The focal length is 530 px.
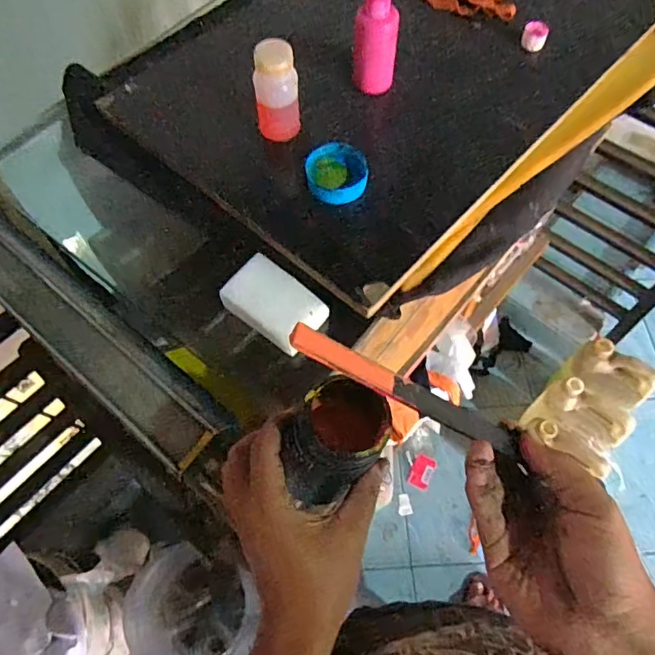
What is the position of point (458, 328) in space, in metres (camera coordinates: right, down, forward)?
(0.279, 0.002, 1.115)

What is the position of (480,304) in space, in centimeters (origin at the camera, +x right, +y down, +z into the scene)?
(33.0, -5.0, 113.5)

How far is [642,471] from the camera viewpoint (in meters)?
1.390

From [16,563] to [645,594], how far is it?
1.075 m

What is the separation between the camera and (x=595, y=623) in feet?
0.873

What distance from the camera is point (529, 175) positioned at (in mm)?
563

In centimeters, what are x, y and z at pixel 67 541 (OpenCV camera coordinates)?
(-55.3, 45.5, 112.0)

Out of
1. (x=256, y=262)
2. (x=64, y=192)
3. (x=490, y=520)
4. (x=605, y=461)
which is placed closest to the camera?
(x=490, y=520)

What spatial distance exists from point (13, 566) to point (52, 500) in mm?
173

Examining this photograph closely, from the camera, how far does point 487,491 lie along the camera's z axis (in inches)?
11.86

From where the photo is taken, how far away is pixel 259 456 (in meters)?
0.328

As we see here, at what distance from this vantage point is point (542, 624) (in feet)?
0.915

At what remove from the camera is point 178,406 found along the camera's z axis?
1.448 ft

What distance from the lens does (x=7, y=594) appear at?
97.6 cm

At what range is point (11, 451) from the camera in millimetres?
1071

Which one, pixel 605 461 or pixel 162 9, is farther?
pixel 162 9

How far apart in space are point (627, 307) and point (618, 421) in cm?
33.3

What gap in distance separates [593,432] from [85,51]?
185.5 centimetres

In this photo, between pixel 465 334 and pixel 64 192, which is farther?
pixel 465 334

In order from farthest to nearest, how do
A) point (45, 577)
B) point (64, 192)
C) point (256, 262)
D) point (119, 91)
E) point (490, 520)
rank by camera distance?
point (45, 577) → point (64, 192) → point (119, 91) → point (256, 262) → point (490, 520)

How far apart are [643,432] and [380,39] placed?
1.326 meters

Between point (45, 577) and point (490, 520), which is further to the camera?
point (45, 577)

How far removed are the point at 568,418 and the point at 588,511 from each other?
39.76 inches
